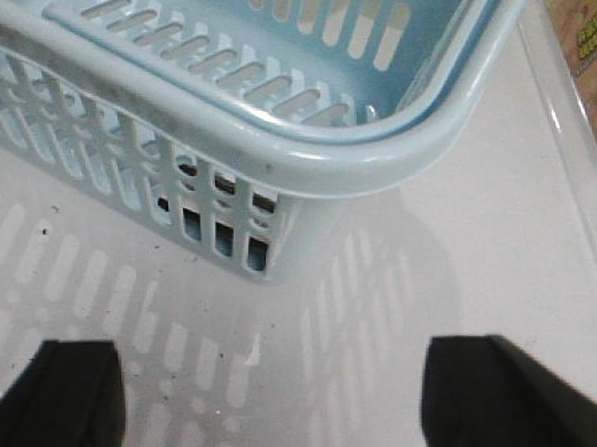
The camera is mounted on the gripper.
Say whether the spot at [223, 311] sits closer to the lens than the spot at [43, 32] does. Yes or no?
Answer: No
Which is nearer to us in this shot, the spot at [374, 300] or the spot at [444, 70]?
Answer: The spot at [444, 70]
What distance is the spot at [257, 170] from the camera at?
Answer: 20.8 cm
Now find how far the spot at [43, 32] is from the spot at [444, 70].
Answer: 13.4 cm
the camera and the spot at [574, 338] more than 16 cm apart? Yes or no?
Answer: Yes
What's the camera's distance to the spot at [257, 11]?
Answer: 44.1 cm
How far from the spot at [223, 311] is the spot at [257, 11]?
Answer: 20.6 cm
